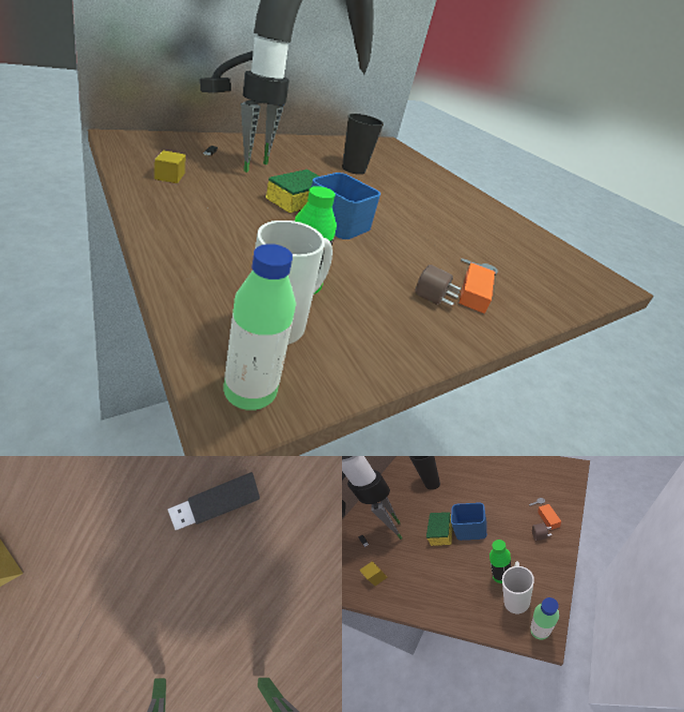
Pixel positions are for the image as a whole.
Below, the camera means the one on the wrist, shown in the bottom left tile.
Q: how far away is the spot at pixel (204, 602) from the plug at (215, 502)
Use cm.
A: about 5.8 cm
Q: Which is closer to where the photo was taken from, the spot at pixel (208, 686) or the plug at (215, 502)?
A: the plug at (215, 502)
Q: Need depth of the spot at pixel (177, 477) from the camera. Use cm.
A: about 11.6 cm
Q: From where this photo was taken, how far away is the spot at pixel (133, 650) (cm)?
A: about 13.9 cm
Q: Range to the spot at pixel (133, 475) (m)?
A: about 0.117 m
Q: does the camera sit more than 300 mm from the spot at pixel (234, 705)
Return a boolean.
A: false
